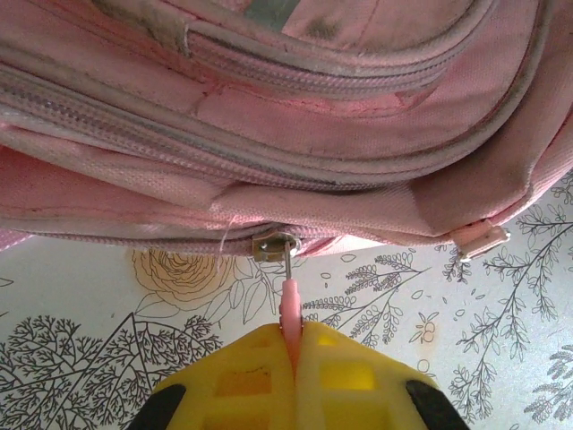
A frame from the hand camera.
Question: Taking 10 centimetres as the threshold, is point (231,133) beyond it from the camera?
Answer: No

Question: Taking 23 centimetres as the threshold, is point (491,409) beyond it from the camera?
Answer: No

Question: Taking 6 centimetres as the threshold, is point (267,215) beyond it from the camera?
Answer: Yes

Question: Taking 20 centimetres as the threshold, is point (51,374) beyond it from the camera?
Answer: No

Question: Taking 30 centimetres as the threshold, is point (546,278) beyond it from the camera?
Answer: No

